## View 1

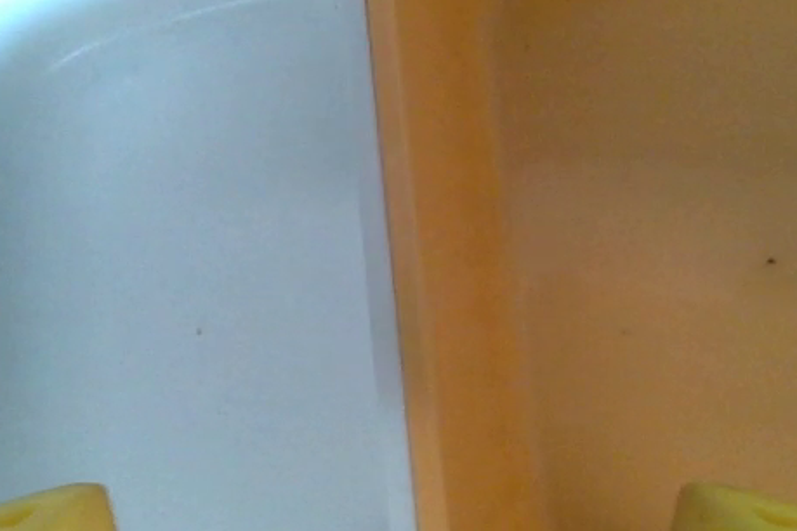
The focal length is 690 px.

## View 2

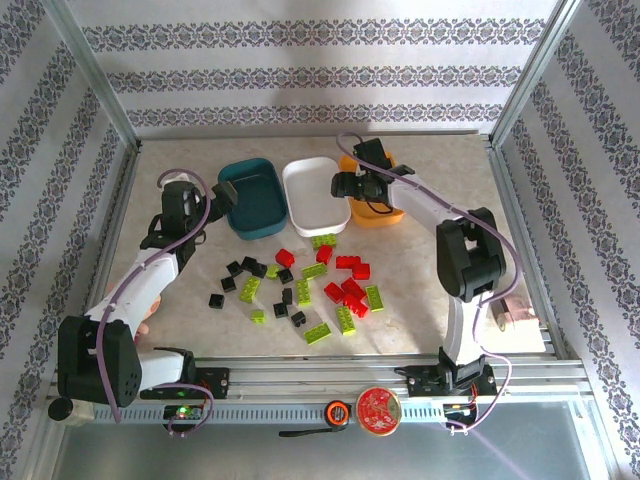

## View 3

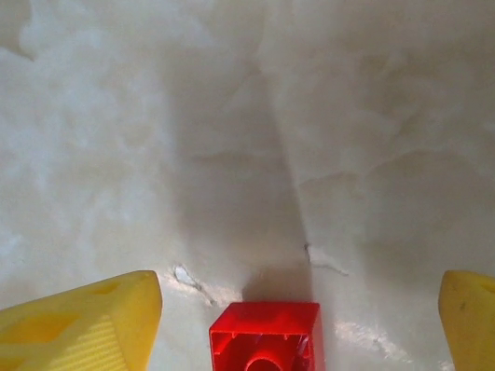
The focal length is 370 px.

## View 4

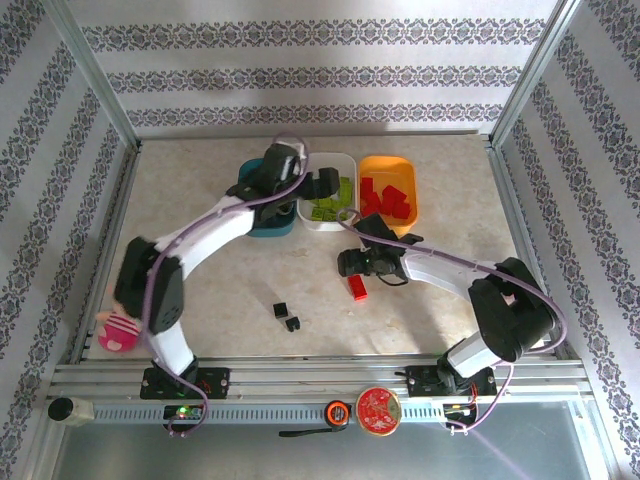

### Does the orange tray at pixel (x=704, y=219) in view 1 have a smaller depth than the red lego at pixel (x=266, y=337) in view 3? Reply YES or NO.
NO.

